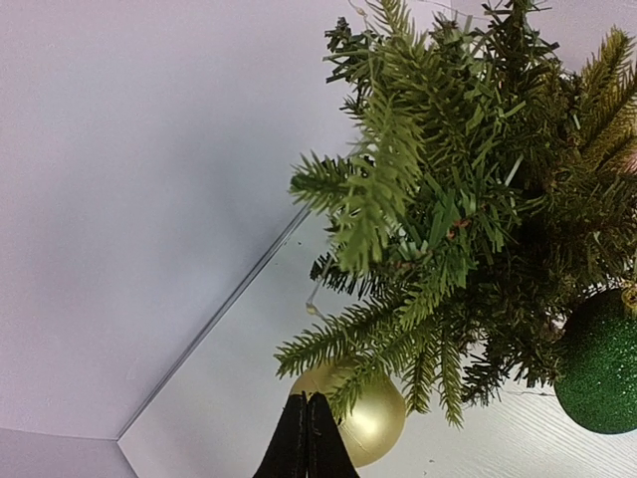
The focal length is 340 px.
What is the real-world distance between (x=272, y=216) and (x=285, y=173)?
2.76 inches

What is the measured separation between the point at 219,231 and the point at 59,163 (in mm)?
239

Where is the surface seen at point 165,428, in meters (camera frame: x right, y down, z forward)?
(-0.232, 0.315, 0.452)

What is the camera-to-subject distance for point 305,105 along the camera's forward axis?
0.469 metres

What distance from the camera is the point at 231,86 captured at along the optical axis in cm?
36.7

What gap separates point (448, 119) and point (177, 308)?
1.501 ft

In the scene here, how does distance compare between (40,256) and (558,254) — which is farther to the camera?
(40,256)

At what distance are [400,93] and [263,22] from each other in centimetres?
35.3

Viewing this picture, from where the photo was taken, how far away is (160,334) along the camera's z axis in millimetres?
450

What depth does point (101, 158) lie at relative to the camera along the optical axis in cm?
29.0

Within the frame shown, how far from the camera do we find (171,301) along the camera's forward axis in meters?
0.443

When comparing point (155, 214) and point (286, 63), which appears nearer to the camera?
point (155, 214)

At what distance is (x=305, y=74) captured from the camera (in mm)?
440

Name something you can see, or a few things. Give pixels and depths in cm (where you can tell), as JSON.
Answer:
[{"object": "gold ball", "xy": [377, 423], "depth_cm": 13.0}, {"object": "glittery green ball", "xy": [602, 373]}]

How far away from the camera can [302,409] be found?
0.264 feet

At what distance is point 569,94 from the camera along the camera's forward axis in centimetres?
9.8

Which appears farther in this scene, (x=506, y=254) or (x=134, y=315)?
(x=134, y=315)

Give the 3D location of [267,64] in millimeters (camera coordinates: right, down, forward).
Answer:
(-53, -212, 388)
